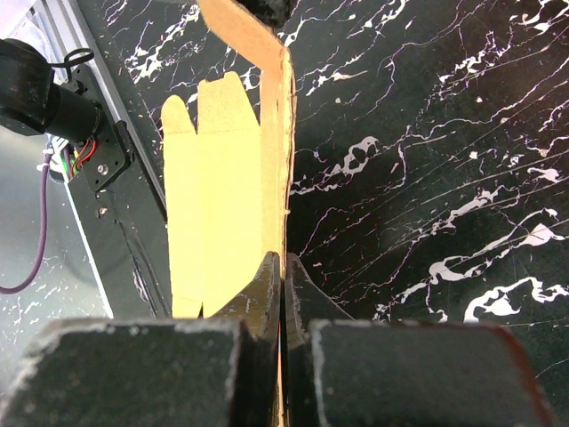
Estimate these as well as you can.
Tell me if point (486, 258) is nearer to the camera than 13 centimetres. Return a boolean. false
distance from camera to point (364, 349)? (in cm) Somewhere near 3.3 centimetres.
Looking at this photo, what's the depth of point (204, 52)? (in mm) The camera is 427 millimetres from point (204, 52).
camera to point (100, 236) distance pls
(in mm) About 448 millimetres from the camera.
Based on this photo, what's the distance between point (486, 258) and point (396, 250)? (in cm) 7.0 centimetres or so.
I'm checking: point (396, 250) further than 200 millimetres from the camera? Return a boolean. true
